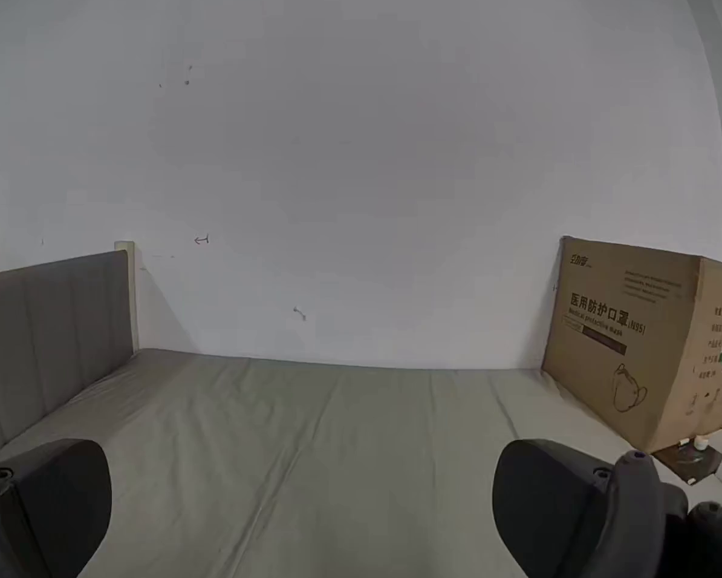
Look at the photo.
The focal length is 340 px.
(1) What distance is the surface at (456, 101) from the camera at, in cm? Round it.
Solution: 102 cm
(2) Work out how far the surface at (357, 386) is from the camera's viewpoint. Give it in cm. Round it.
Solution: 98 cm
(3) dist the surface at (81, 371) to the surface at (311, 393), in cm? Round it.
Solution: 65 cm
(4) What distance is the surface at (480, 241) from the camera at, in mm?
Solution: 1115 mm
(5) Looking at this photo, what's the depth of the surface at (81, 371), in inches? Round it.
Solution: 27 in
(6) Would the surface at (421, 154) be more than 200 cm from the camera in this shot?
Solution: no
